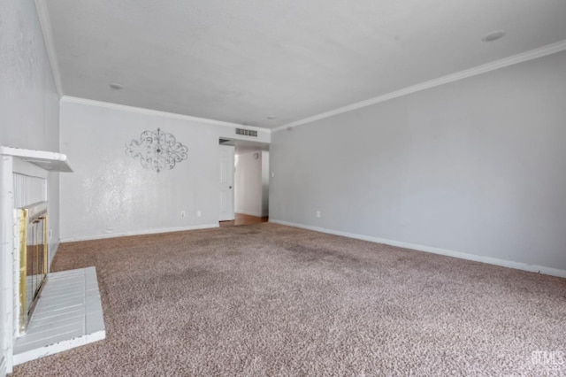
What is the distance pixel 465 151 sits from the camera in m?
3.56

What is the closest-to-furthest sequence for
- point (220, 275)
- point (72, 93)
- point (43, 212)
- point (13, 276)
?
1. point (13, 276)
2. point (43, 212)
3. point (220, 275)
4. point (72, 93)

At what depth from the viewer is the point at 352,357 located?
1466mm

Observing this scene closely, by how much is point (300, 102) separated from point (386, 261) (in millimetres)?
3002

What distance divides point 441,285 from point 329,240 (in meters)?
2.27

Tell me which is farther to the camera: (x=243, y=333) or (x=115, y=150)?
(x=115, y=150)

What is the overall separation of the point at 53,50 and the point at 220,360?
3534 mm

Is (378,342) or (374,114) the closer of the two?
(378,342)

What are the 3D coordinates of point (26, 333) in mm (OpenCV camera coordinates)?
(-1471, 828, 1553)

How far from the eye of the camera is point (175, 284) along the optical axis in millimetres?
2531

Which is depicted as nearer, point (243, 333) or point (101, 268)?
point (243, 333)

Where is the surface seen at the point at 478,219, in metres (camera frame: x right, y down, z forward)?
(2.49, 0.40, 3.44)

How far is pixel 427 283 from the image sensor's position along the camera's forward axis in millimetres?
2633

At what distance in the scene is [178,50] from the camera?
2990 mm

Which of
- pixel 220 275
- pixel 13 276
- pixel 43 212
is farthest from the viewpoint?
pixel 220 275

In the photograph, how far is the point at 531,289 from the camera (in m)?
2.50

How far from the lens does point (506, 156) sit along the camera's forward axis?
323 cm

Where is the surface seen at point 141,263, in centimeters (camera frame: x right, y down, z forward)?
(-168, 89, 321)

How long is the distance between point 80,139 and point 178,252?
2783 millimetres

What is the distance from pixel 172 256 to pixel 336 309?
94.3 inches

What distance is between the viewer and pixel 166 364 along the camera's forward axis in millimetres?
1394

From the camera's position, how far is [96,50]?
298 cm

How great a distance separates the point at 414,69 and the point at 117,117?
494cm
